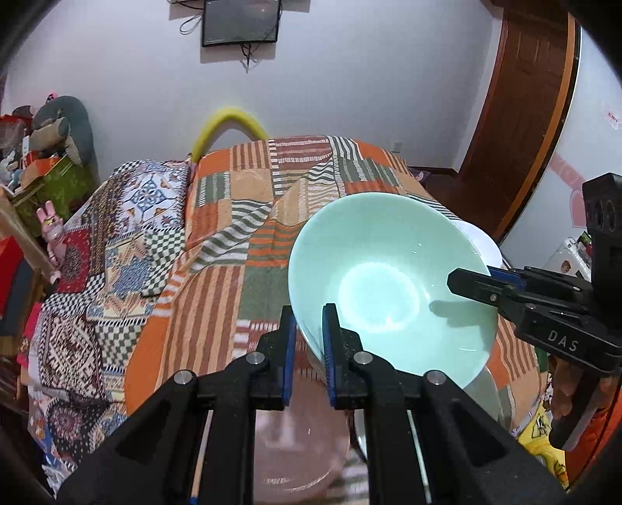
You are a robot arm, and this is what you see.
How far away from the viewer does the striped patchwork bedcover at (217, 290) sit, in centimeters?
35.6 cm
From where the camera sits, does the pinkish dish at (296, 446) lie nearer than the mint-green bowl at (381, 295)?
no
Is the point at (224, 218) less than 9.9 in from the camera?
no
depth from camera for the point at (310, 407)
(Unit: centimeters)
24.2 cm
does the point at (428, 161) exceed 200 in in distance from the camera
no
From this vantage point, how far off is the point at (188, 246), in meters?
0.471 m
